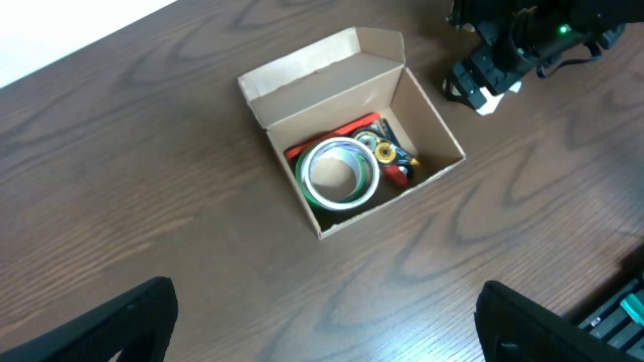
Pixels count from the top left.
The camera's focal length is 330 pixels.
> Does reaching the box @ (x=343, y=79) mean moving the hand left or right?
right
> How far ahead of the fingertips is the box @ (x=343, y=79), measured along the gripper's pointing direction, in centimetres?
around 37.3cm
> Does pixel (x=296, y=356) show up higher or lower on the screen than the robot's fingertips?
lower
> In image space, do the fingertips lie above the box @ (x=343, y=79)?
no
